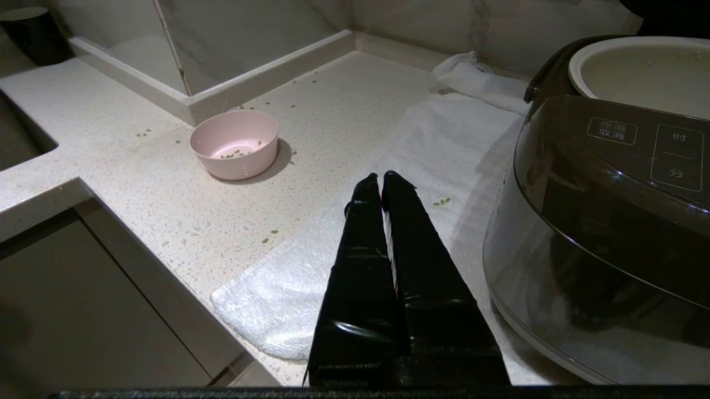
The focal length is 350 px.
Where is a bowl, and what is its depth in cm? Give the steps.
Location: (235, 137)
Opposite edges: (190, 145), (277, 145)
Span in pixels = 277 - 190 = 87 px
True span ≈ 12.1 cm
Distance = focal length × true span / span in pixels = 350 × 12.1 / 87 = 48.7 cm
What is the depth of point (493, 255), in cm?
26.7
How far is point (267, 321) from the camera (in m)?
0.315
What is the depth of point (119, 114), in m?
0.614
